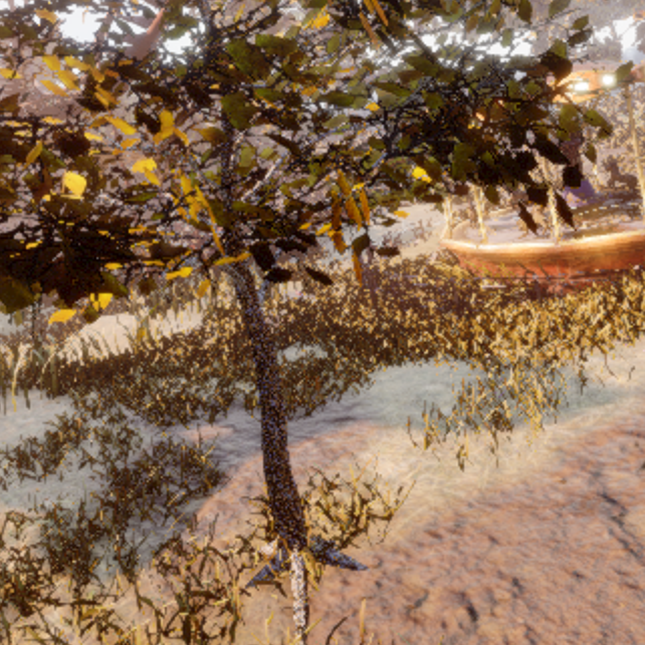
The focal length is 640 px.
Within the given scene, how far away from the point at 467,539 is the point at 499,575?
0.52 m

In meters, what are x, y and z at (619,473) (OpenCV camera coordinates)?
(2.71, 1.31, 6.60)

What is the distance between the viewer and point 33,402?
1151 cm

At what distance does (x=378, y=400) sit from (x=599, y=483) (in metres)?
3.22

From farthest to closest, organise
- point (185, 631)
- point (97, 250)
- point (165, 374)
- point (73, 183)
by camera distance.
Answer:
point (165, 374) → point (185, 631) → point (73, 183) → point (97, 250)

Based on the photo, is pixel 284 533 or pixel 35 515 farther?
pixel 35 515

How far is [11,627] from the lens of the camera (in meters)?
5.48

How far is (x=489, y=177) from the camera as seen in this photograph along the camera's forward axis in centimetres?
352

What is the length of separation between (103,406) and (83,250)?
8185 mm

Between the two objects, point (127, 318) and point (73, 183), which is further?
point (127, 318)

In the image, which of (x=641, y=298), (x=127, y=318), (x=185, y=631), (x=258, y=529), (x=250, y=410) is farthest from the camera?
(x=127, y=318)

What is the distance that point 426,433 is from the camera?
313 inches

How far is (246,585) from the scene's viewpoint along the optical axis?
19.2 feet

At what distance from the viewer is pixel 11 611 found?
568 centimetres

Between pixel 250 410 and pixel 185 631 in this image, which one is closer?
pixel 185 631

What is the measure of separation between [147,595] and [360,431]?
3363 mm

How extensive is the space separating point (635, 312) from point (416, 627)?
6.50 metres

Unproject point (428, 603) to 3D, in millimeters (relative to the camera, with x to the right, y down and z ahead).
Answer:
(764, 2052, 5407)

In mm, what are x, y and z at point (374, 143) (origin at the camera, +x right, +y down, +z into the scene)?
(344, -1218, 4233)

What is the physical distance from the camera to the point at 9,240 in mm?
2997

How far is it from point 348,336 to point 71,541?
8.25 meters

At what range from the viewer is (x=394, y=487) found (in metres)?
7.04

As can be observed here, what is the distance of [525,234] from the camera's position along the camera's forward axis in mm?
17196
